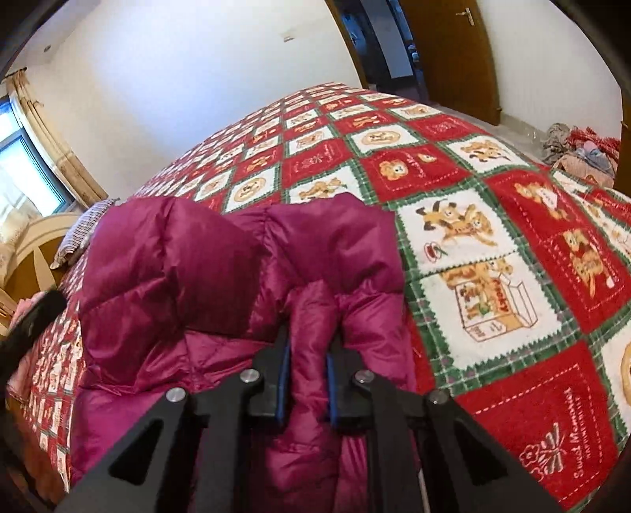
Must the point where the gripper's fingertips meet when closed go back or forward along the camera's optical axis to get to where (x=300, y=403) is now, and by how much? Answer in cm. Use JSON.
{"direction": "back", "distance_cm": 4.5}

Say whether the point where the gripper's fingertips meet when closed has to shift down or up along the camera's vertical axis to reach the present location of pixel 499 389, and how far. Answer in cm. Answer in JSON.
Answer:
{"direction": "down", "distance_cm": 2.0}

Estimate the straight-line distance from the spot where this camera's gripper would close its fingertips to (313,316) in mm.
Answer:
22

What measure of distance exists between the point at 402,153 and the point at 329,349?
0.228 m

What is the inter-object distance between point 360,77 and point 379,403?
2360 millimetres

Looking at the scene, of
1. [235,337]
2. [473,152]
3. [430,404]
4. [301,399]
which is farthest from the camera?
[473,152]

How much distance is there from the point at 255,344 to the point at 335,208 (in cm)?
8.4

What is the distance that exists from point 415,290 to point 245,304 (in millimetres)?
95

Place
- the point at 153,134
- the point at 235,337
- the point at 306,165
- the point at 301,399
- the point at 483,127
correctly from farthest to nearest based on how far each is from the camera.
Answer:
1. the point at 153,134
2. the point at 483,127
3. the point at 306,165
4. the point at 235,337
5. the point at 301,399

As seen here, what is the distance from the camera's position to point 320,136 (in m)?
0.354

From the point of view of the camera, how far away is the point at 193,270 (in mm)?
107

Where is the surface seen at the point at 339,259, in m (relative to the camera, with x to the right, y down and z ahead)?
(0.016, -0.005, 0.122)

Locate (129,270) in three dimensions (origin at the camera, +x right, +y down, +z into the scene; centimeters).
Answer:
(-9.2, 0.1, 9.9)

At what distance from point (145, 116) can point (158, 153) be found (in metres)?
0.399

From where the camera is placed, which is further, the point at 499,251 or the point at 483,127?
the point at 483,127

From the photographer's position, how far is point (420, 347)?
109 mm

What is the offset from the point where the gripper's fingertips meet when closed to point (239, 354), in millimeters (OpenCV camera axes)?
(-35, 6, -18)

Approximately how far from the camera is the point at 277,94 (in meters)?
1.616

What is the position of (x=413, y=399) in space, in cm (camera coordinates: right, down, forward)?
(3.5, 4.4, 6.7)

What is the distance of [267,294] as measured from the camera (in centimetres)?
12.3

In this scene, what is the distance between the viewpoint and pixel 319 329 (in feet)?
0.351

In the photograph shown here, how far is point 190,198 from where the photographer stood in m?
0.417

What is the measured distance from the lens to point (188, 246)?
4.25 inches

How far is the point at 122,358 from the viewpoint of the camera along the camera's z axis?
9.8cm

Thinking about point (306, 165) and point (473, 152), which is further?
point (306, 165)

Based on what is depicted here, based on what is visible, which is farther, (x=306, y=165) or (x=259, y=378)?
(x=306, y=165)

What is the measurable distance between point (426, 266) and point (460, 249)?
27 mm
